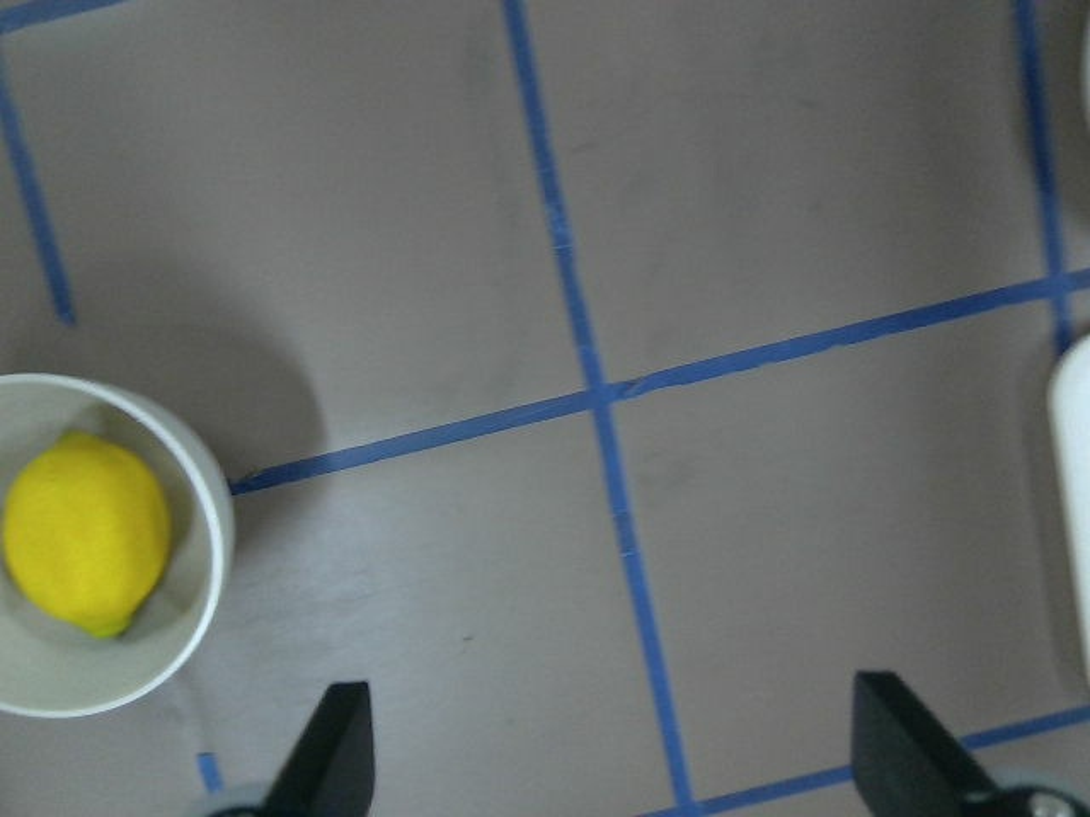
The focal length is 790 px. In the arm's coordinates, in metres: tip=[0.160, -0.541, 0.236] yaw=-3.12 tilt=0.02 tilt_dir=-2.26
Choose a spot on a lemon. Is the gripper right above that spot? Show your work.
Lemon: at (86, 509)
Where the gripper would land: (567, 474)
Offset right in the picture ≈ -0.213 m
Offset up in the picture ≈ 0.002 m
Picture right, in the arm's axes = (cos(yaw), sin(yaw)) = (cos(-3.12), sin(-3.12)) = (-1.000, -0.022)
Picture up, in the arm's axes = (-sin(yaw), cos(yaw)) = (0.022, -1.000)
Move = offset right × picture right + offset up × picture up = -0.213 × (-1.000, -0.022) + 0.002 × (0.022, -1.000) = (0.213, 0.003) m
Target = tip + move = (0.160, -0.541) + (0.213, 0.003) = (0.373, -0.538) m
Distance to move = √(0.213² + 0.003²) = 0.213 m
Lined up (within 0.02 m)? 0.213 ≥ 0.02, so no
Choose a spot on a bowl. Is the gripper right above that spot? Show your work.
Bowl: at (58, 673)
Where the gripper would land: (567, 474)
Offset right in the picture ≈ -0.241 m
Offset up in the picture ≈ -0.079 m
Picture right, in the arm's axes = (cos(yaw), sin(yaw)) = (cos(-3.12), sin(-3.12)) = (-1.000, -0.022)
Picture up, in the arm's axes = (-sin(yaw), cos(yaw)) = (0.022, -1.000)
Move = offset right × picture right + offset up × picture up = -0.241 × (-1.000, -0.022) + (-0.079) × (0.022, -1.000) = (0.239, 0.084) m
Target = tip + move = (0.160, -0.541) + (0.239, 0.084) = (0.399, -0.457) m
Distance to move = √(0.239² + 0.084²) = 0.253 m
Lined up (within 0.02 m)? 0.253 ≥ 0.02, so no
